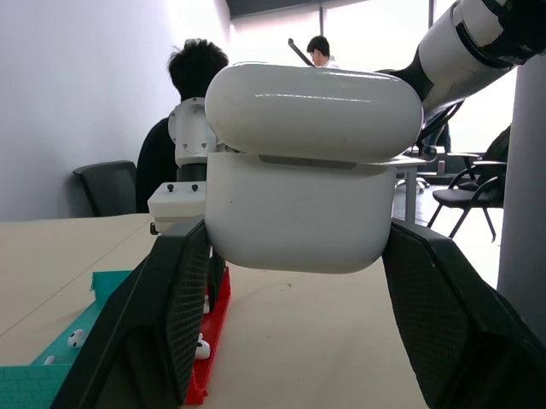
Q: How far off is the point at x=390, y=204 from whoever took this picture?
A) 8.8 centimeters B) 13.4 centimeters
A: A
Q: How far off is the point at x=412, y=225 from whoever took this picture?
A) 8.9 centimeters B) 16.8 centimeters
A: A
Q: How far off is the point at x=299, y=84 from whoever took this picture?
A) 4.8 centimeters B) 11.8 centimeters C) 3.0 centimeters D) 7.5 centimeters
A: D
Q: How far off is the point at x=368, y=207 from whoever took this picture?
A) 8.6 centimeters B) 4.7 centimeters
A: A
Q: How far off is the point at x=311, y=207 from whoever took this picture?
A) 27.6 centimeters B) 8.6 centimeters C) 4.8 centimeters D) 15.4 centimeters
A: B
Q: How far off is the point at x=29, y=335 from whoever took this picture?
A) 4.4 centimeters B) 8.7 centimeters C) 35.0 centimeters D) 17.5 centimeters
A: C
